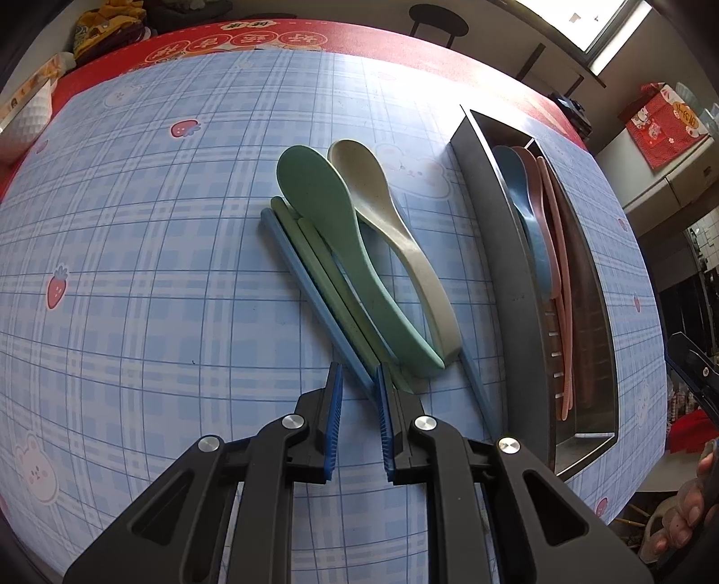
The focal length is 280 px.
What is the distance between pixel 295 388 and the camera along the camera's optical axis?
0.409 ft

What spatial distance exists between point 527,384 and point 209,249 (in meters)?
0.192

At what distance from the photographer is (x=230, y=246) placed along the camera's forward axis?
0.140 meters

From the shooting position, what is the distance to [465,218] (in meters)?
0.185

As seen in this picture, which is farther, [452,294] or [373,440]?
[452,294]

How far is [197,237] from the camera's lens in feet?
0.449

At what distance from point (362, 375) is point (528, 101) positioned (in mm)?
580

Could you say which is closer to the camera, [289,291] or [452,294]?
[289,291]

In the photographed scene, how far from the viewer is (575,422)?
150 mm

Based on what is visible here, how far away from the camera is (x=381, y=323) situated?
0.129 meters

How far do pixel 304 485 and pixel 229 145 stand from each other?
0.717 feet

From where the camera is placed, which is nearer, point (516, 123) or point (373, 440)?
point (373, 440)

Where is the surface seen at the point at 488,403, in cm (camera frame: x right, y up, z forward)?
(7.5, -6.0, 13.8)

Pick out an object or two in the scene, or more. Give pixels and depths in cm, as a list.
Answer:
- beige spoon (395, 233): 14.6 cm
- green spoon (341, 251): 13.6 cm
- checked tablecloth (135, 269): 12.2 cm

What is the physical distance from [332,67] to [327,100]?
87mm

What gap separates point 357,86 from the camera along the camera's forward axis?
0.221m

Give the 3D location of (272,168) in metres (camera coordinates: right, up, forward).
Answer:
(-0.056, 0.086, 0.163)

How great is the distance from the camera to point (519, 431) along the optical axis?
129mm
